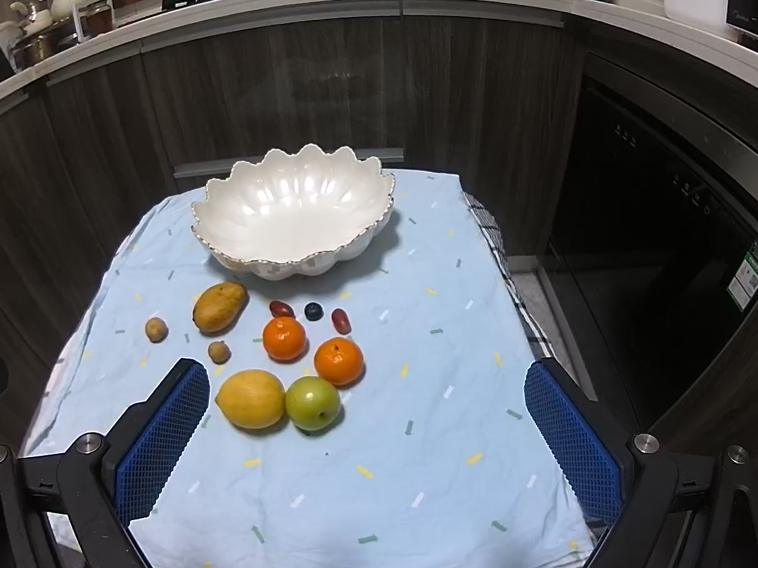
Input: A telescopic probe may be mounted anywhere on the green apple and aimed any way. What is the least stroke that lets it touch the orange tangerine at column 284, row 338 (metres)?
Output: Roughly 0.053 m
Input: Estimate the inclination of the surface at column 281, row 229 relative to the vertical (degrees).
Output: Roughly 87°
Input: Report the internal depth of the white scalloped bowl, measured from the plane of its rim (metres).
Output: Roughly 0.060 m
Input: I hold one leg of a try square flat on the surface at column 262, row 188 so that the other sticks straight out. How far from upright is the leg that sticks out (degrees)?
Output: Roughly 46°
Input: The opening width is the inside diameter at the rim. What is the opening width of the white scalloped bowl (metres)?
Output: Roughly 0.270 m
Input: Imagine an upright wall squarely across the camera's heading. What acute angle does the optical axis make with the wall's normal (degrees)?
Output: Roughly 45°
